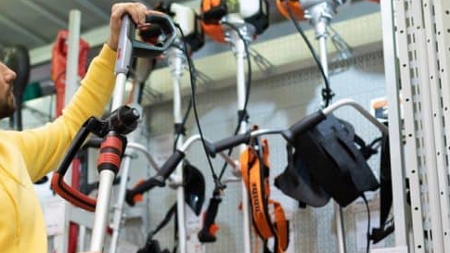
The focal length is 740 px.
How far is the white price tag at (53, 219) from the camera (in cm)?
291.4
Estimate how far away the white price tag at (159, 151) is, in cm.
367.6
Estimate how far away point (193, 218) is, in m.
3.371
